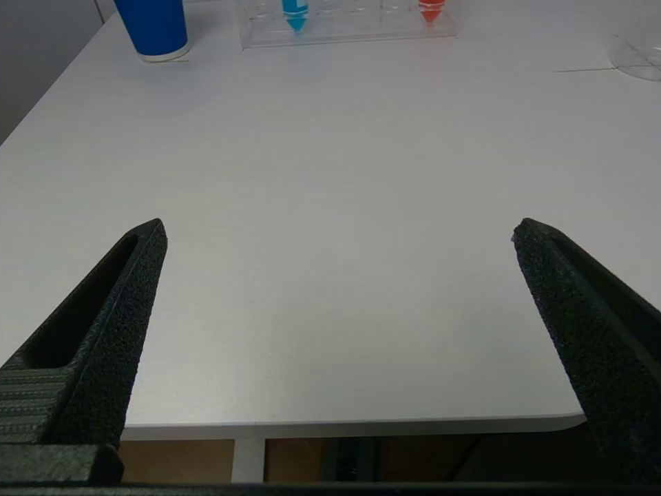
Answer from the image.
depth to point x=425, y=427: 0.207 m
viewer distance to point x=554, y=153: 0.342 m
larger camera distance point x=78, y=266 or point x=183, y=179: Point x=183, y=179
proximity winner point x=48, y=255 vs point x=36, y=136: Point x=48, y=255
